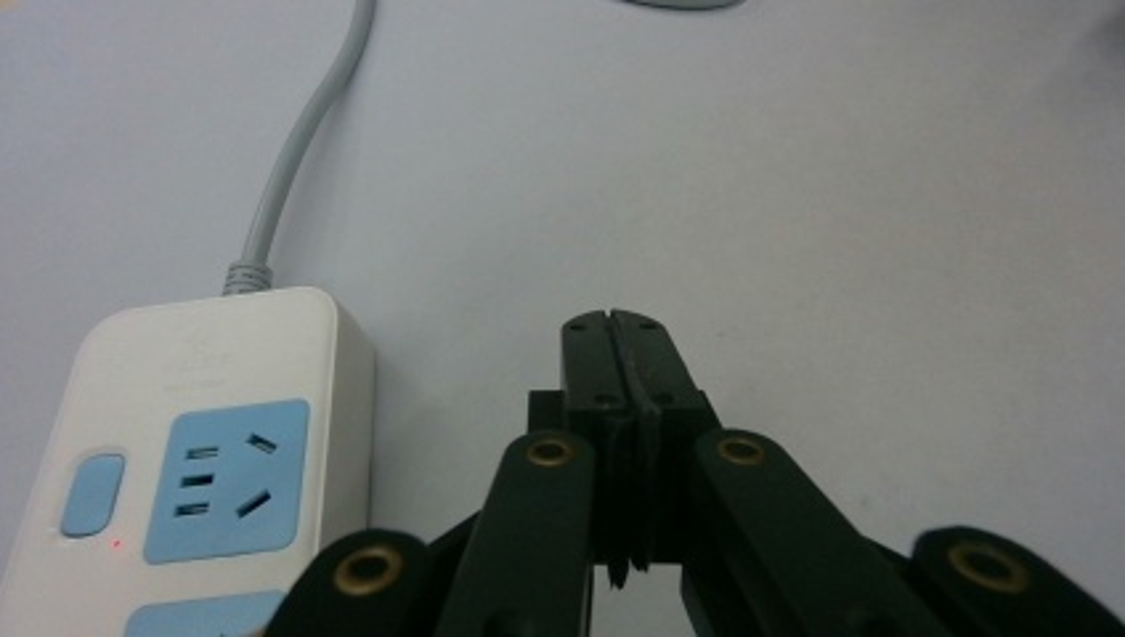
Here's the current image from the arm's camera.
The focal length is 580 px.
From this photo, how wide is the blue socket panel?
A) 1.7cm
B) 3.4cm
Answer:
B
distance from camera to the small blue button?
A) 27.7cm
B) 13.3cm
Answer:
B
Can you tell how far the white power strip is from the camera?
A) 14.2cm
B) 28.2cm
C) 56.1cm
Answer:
A
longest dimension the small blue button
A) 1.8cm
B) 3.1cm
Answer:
A
